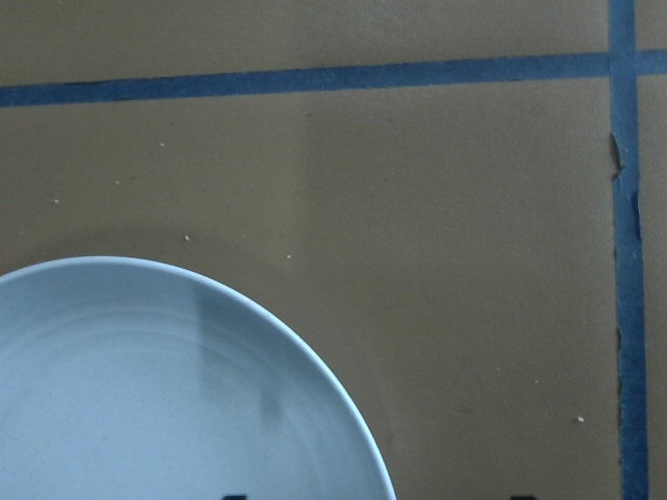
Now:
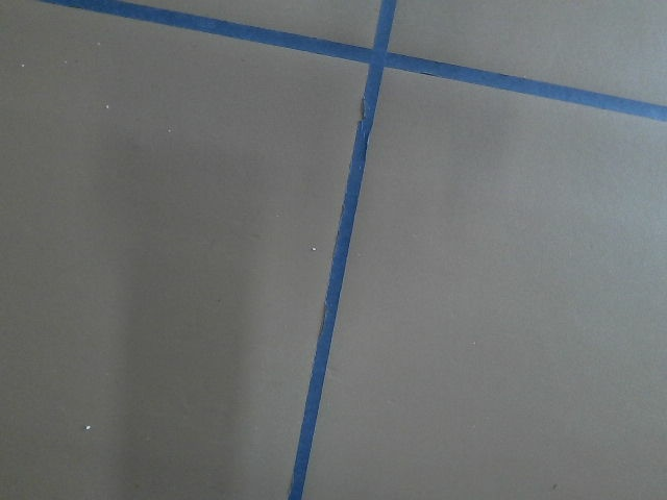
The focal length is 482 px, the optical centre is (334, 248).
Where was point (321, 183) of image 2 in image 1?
[568, 296]
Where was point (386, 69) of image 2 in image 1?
[640, 78]
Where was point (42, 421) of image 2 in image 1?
out of view
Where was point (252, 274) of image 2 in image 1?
[476, 482]
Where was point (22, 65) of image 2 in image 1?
[57, 200]
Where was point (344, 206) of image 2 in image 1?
[620, 330]
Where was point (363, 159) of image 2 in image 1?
[636, 240]
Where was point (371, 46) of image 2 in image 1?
[605, 48]
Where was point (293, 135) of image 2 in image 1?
[500, 223]
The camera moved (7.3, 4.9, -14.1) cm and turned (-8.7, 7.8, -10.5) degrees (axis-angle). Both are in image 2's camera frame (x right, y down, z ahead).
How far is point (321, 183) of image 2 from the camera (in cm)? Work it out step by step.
In image 1: (568, 296)
Lens distortion: small
Without the rotation = (568, 296) rotated by (8.7, -7.8, 10.5) degrees = (485, 256)
Parallax in x = 485 - 321 = 164 px
Pixels from centre = 485 - 334 = 151 px
Depth = (focal length * move right - pixels from centre * move ahead) / parallax = (482 * 7.3 - 151 * (-14.1)) / 164 = (3518.6 - (-2129.1)) / 164 = 5647.7 / 164 = 34.4 cm
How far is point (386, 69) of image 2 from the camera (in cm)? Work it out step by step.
In image 1: (640, 78)
Lens distortion: small
Without the rotation = (640, 78) rotated by (8.7, -7.8, 10.5) degrees = (600, 61)
Parallax in x = 600 - 386 = 214 px
Pixels from centre = 600 - 334 = 266 px
Depth = (focal length * move right - pixels from centre * move ahead) / parallax = (482 * 7.3 - 266 * (-14.1)) / 214 = (3518.6 - (-3750.6)) / 214 = 7269.2 / 214 = 34.0 cm
